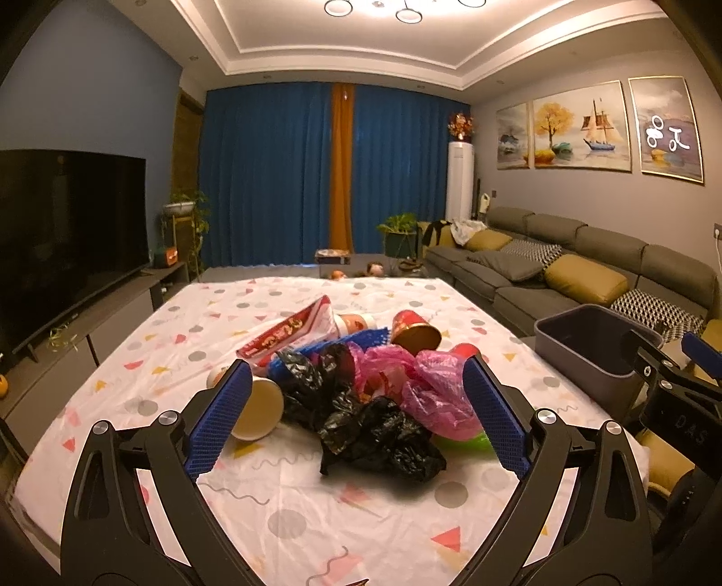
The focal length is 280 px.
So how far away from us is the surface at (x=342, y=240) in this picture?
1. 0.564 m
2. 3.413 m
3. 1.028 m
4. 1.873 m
2.

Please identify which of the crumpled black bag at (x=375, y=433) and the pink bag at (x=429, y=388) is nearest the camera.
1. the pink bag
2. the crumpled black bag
2.

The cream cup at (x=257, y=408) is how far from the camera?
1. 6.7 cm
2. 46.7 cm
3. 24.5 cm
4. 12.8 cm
3.

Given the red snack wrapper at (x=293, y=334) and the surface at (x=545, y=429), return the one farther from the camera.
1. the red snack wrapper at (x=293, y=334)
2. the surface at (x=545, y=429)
1.

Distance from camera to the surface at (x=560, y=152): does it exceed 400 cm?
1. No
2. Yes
1.

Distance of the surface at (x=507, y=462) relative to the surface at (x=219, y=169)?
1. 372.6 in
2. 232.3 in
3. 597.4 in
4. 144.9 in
4.

